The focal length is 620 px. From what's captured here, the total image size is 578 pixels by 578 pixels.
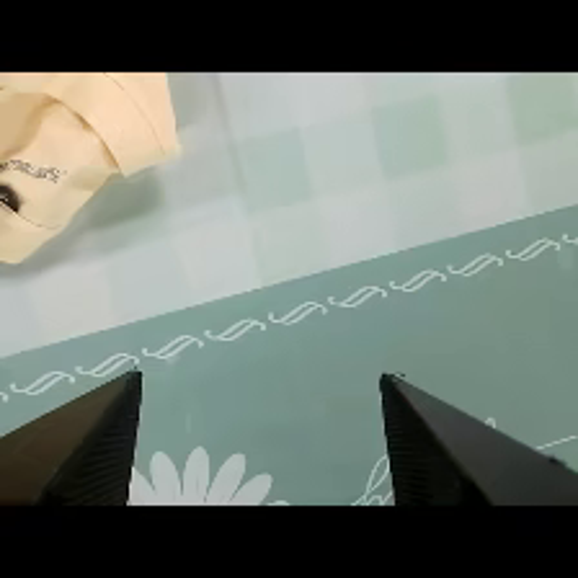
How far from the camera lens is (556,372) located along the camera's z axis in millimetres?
353

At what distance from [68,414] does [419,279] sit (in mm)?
267

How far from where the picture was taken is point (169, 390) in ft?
1.06

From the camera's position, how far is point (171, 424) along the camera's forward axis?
326 millimetres

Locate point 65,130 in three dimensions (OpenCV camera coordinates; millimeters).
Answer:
(-83, -68, 251)

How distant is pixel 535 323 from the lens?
34.9cm

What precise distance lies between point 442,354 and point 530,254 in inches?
2.93

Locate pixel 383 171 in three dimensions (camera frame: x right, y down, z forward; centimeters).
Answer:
(6.0, -6.8, 32.9)

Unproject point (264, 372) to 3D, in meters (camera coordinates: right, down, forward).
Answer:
(-0.003, 0.039, 0.330)

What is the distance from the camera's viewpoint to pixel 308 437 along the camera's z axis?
337 mm

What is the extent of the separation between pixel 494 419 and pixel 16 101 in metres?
0.29

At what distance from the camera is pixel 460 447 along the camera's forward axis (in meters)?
0.09

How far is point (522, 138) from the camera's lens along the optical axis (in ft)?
1.10

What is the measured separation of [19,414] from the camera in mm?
315

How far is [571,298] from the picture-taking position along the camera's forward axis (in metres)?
0.35

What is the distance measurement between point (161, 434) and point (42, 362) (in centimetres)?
7.1

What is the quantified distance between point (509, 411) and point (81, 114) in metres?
0.27

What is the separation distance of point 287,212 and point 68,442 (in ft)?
0.82
